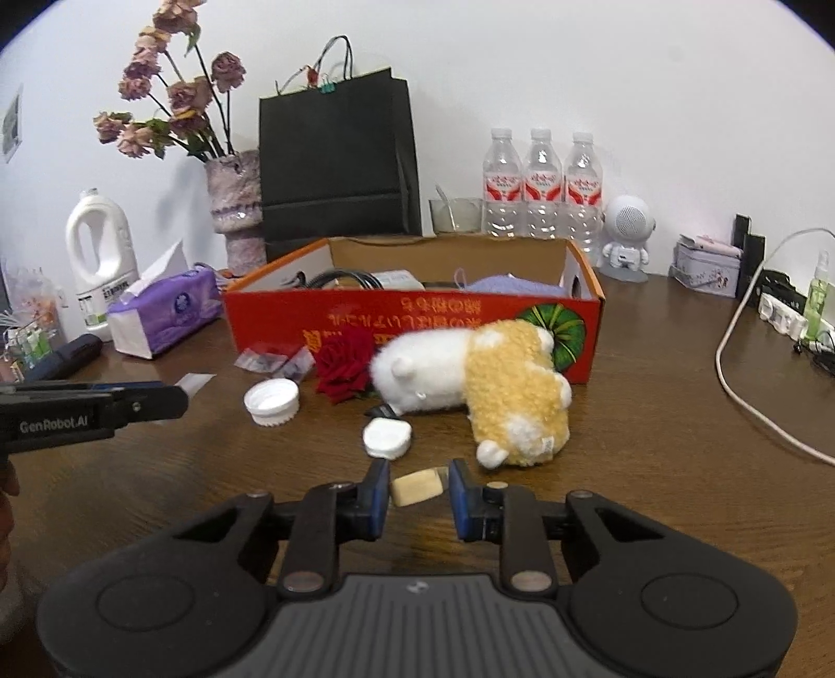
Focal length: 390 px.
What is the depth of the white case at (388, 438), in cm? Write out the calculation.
Real size ≈ 3.0 cm
Endpoints: (362, 435), (410, 442)
Size in pixels = √((410 − 362)² + (442 − 435)²) = 49 px
Distance from the camera = focal length × real size ÷ size in pixels = 390 × 3.0 ÷ 49 = 23.9 cm
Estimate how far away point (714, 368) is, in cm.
29.1
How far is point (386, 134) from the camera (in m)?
0.481
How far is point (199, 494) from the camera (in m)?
0.205
